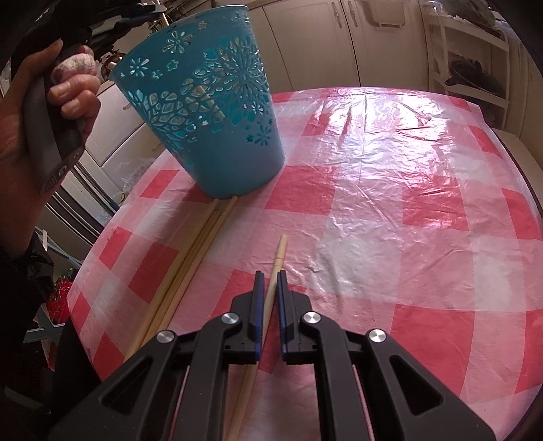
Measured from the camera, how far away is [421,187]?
5.26 inches

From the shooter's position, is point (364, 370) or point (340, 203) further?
point (340, 203)

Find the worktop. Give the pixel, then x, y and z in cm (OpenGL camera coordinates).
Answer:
(390, 190), at (9.3, 2.9, -14.3)

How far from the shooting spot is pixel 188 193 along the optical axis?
0.748 feet

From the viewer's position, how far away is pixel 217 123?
0.434ft

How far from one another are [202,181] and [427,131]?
0.817 feet

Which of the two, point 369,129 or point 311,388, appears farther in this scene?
point 369,129

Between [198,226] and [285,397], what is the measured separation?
15.3 cm

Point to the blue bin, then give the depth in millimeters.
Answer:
(210, 112), 124 millimeters

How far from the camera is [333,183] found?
0.548 feet

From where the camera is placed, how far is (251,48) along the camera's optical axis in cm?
11.1

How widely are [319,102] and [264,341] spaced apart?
31.3 cm

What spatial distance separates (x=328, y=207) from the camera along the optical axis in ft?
0.506

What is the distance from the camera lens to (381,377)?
4.6 cm

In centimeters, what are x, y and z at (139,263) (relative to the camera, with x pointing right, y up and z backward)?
(-13.7, -3.8, -18.4)

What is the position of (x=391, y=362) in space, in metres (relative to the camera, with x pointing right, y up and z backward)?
(0.042, -0.048, -0.053)

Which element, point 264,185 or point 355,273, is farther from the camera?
point 264,185

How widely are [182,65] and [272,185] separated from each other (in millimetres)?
129

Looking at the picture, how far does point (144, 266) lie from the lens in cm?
17.9
